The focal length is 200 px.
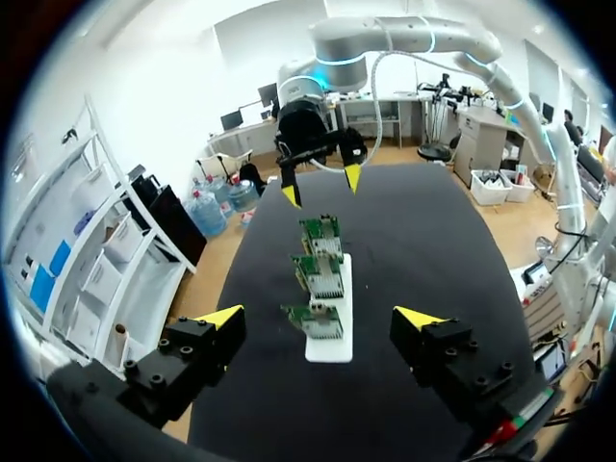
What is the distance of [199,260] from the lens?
163.0cm

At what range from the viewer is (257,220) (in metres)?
0.61

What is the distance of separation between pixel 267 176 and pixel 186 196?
1.08m

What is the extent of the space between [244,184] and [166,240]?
2.698 feet

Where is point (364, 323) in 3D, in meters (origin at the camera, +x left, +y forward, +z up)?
(-0.083, 0.331, -0.158)

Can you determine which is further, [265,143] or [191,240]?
[265,143]

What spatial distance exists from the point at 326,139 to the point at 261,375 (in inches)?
16.77

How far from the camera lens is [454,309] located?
0.982 feet

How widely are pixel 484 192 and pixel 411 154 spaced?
1232mm

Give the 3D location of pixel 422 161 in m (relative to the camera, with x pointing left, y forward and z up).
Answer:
(-1.283, 2.132, 0.910)

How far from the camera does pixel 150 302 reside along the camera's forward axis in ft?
3.78

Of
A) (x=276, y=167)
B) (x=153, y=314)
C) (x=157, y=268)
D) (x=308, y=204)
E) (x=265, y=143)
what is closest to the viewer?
(x=308, y=204)

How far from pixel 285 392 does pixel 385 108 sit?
2.96 meters

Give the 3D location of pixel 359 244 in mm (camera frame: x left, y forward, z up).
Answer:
(-97, 460, -22)

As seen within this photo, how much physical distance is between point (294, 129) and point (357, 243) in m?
0.29

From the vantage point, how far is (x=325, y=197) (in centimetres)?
61.5

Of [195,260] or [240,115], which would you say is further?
[240,115]

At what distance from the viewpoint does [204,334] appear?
6.0 centimetres

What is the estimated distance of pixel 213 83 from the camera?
2170 millimetres

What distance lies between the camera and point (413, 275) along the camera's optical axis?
0.37 m

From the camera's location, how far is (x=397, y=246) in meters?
0.43

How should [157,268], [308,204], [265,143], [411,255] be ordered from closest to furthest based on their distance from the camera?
[411,255]
[308,204]
[157,268]
[265,143]

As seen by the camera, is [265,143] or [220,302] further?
[265,143]
